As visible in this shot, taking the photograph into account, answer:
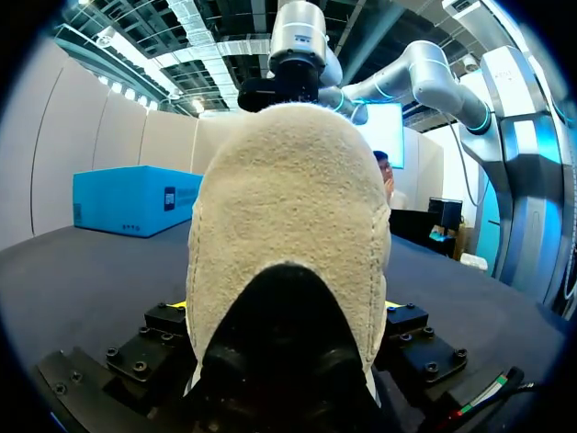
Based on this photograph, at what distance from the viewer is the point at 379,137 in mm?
1563

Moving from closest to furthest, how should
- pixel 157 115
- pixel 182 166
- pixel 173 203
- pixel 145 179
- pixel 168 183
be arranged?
pixel 145 179, pixel 168 183, pixel 173 203, pixel 157 115, pixel 182 166

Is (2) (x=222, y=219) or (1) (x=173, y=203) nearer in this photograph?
(2) (x=222, y=219)

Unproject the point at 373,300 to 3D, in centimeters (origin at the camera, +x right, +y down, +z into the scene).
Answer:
(3.1, 3.0, 6.2)

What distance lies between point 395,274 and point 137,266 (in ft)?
1.17

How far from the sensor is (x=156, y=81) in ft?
11.66

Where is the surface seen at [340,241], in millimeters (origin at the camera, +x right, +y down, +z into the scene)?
(17, 8, 62)

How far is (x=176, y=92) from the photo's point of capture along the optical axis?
428.6cm

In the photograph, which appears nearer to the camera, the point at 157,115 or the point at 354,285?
the point at 354,285

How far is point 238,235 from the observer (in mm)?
63

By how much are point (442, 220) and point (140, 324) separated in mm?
2712

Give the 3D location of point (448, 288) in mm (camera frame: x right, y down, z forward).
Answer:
(220, 96, 185)

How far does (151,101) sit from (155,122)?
13.798 feet

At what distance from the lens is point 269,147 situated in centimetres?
6.6

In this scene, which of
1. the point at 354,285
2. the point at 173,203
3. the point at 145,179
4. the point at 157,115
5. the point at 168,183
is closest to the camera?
the point at 354,285

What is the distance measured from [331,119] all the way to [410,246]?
459 millimetres

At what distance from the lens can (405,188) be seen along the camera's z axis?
2022mm

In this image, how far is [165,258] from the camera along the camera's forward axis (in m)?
0.23

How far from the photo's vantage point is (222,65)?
3198mm

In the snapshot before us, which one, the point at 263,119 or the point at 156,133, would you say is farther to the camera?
the point at 156,133

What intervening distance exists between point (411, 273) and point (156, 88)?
6642 mm

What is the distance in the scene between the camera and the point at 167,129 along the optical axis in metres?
2.02

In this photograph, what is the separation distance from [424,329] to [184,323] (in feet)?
0.38
